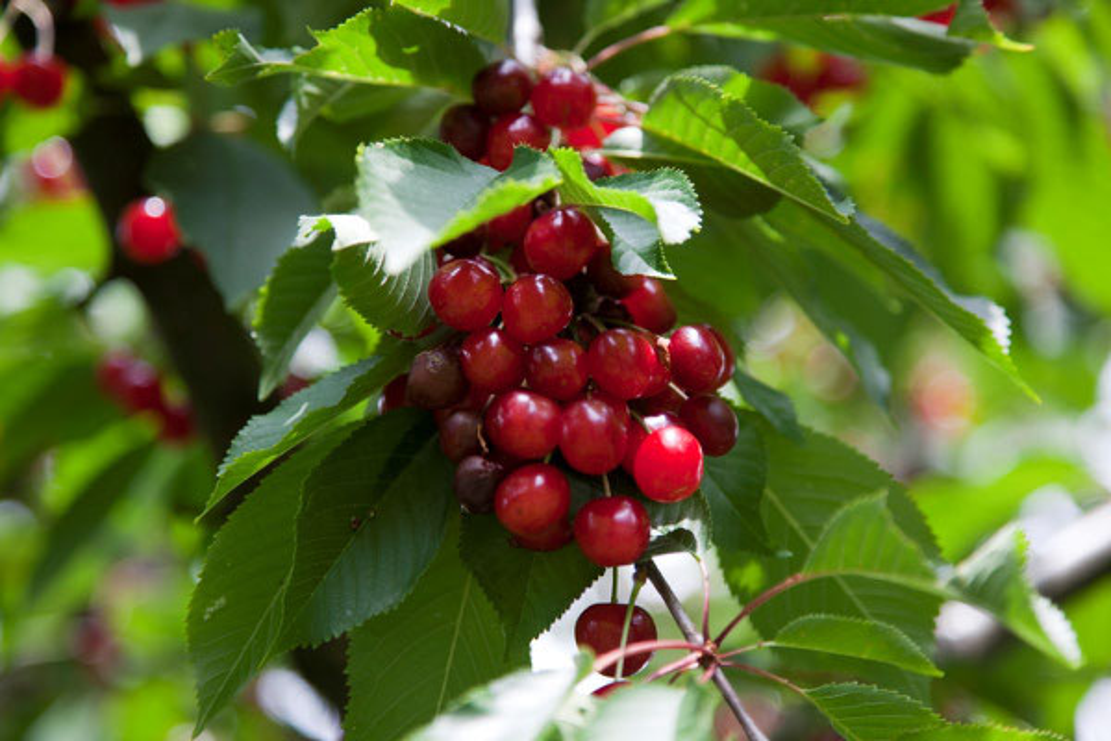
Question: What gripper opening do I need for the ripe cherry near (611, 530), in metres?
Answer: 0.019 metres

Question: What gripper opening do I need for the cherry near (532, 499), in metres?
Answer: 0.021 metres

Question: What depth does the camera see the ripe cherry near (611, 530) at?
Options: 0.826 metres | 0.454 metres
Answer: 0.454 metres

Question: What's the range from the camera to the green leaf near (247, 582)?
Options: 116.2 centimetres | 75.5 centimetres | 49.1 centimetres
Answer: 49.1 centimetres

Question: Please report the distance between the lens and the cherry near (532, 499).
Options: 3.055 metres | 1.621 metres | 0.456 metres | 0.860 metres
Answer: 0.456 metres

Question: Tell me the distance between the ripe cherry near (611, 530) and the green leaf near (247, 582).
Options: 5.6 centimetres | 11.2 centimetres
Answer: 11.2 centimetres

